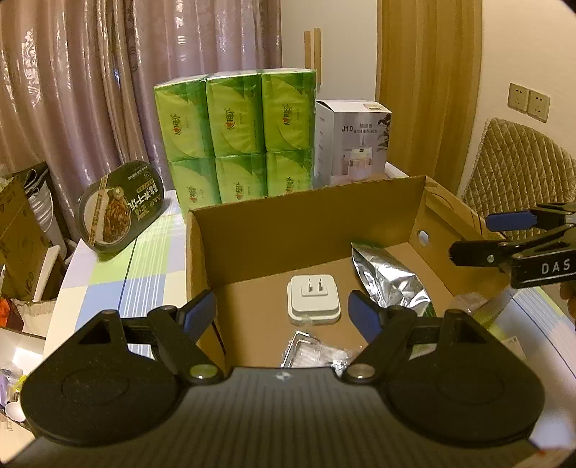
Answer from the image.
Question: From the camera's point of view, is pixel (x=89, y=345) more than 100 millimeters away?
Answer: No.

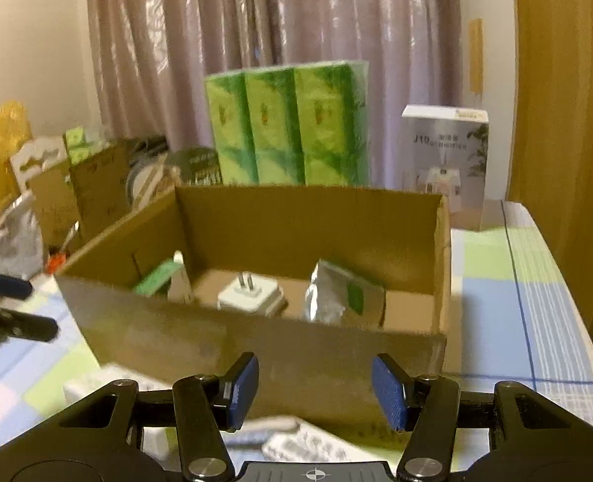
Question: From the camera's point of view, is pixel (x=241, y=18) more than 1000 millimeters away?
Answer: Yes.

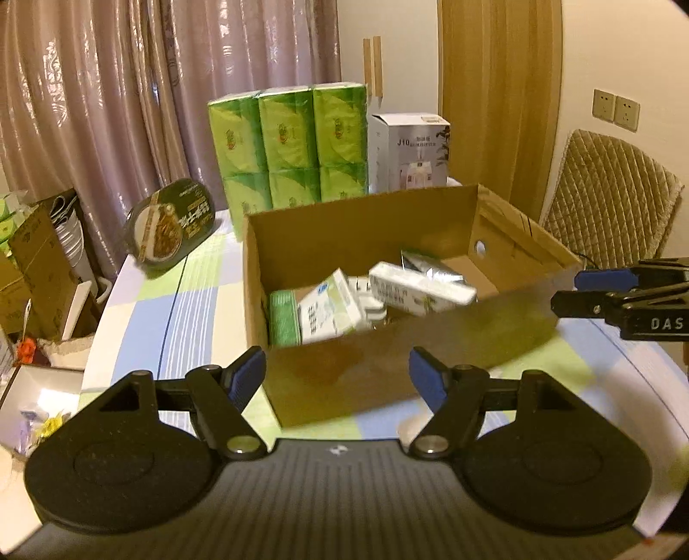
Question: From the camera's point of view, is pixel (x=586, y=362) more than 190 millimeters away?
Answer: Yes.

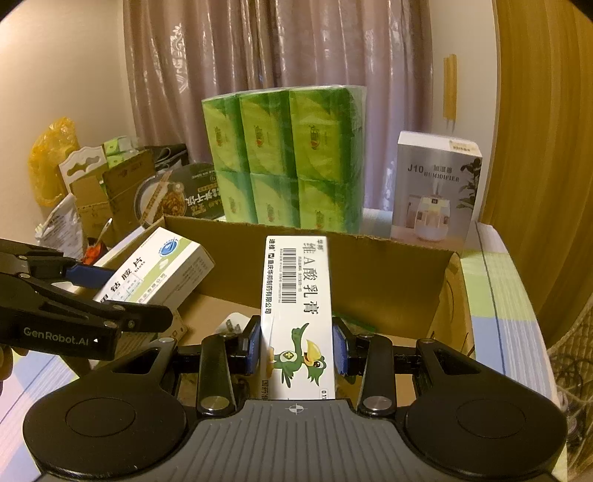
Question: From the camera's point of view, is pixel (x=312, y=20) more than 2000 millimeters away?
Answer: No.

